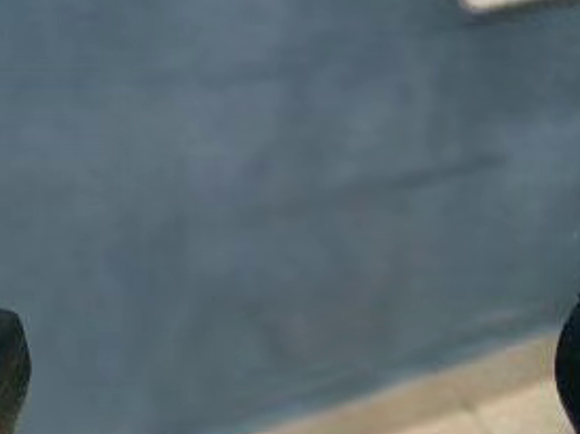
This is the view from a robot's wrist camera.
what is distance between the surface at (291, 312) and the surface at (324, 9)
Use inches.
about 12 inches
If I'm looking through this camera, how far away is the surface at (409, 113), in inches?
about 30 inches
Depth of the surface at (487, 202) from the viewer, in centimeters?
about 86 centimeters
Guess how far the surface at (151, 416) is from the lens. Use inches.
about 33 inches
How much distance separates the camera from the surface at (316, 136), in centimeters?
about 72 centimeters
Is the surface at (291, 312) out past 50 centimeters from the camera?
yes
